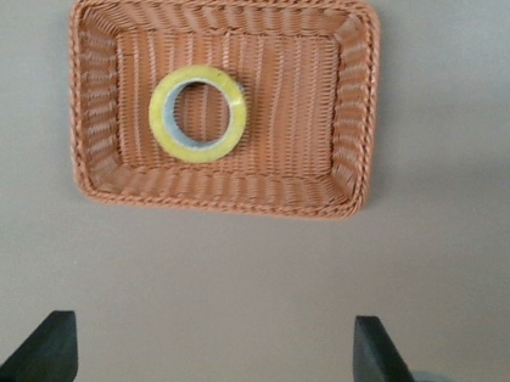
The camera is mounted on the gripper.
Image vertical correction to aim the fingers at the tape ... up
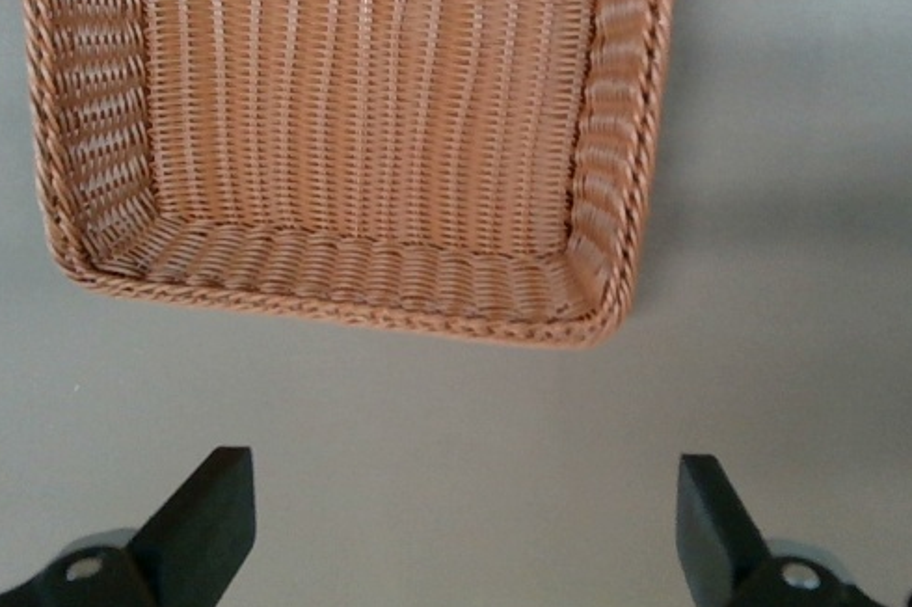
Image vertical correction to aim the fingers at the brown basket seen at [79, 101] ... up
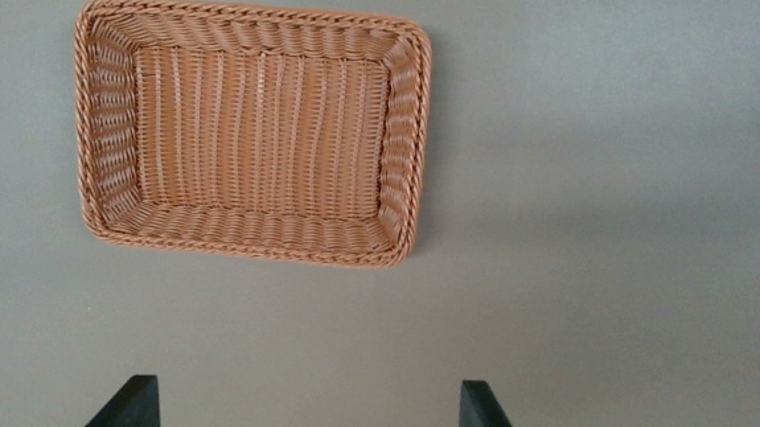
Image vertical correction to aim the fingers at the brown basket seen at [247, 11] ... up
